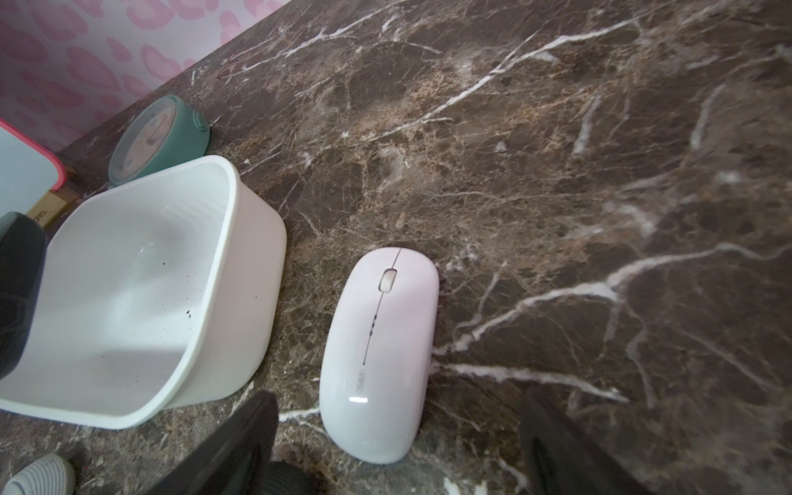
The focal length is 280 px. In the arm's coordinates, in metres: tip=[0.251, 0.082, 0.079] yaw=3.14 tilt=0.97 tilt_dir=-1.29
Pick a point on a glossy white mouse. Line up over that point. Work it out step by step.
Glossy white mouse: pixel (378, 349)
Spot straight below the gripper: (442, 402)
Gap right in the picture ≈ -0.024 m
Gap up in the picture ≈ 0.023 m
Picture right, in the arm's axes = (cos(yaw), sin(yaw)) = (cos(3.14), sin(3.14)) = (-1.000, 0.002)
Picture up, in the arm's axes = (-sin(yaw), cos(yaw)) = (-0.002, -1.000)
Move = gap right × picture right + gap up × picture up = -0.024 × (-1.000, 0.002) + 0.023 × (-0.002, -1.000) = (0.024, -0.023) m
New position = tip + move = (0.251, 0.082) + (0.024, -0.023) = (0.275, 0.059) m
Distance to move = √(0.024² + (-0.023)²) = 0.033 m
Lined up before the move (within 0.02 m)? 0.033 ≥ 0.02, so no
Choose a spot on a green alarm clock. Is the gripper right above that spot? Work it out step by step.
Green alarm clock: pixel (166, 138)
Spot straight below the gripper: (442, 402)
Gap right in the picture ≈ -0.286 m
Gap up in the picture ≈ 0.246 m
Picture right, in the arm's axes = (cos(yaw), sin(yaw)) = (cos(3.14), sin(3.14)) = (-1.000, 0.002)
Picture up, in the arm's axes = (-sin(yaw), cos(yaw)) = (-0.002, -1.000)
Move = gap right × picture right + gap up × picture up = -0.286 × (-1.000, 0.002) + 0.246 × (-0.002, -1.000) = (0.286, -0.247) m
New position = tip + move = (0.251, 0.082) + (0.286, -0.247) = (0.537, -0.165) m
Distance to move = √(0.286² + (-0.247)²) = 0.378 m
Lined up (within 0.02 m)? 0.378 ≥ 0.02, so no
